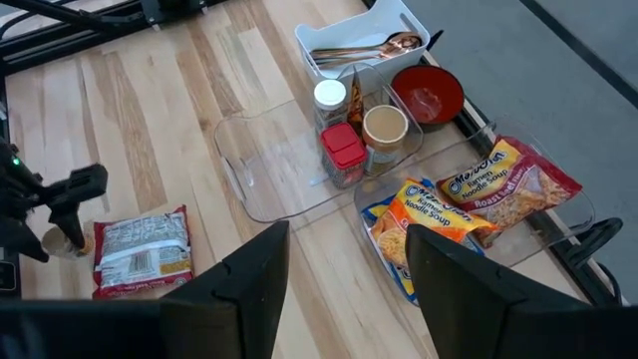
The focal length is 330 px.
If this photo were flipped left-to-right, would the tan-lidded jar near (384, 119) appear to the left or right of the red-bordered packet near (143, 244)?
left
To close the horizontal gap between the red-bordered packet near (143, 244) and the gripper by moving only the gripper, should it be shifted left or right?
left
